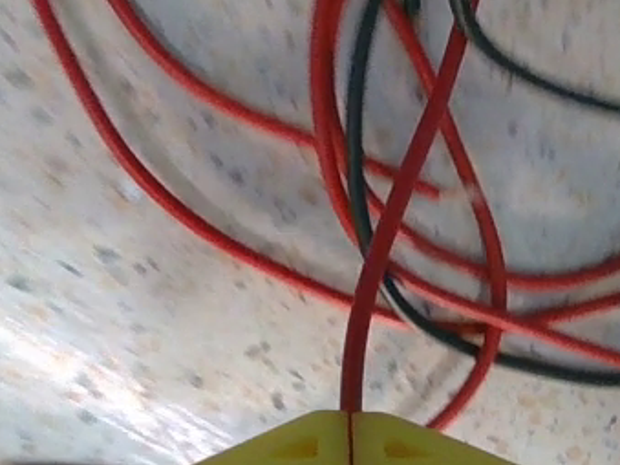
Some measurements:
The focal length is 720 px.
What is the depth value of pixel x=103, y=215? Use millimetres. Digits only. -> 141
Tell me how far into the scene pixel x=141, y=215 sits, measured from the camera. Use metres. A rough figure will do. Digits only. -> 0.14
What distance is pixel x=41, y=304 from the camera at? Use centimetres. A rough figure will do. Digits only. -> 14
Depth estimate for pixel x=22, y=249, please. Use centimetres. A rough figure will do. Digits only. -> 14
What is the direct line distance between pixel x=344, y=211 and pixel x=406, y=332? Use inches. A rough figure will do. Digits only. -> 1
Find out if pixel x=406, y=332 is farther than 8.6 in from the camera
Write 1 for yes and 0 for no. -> 0
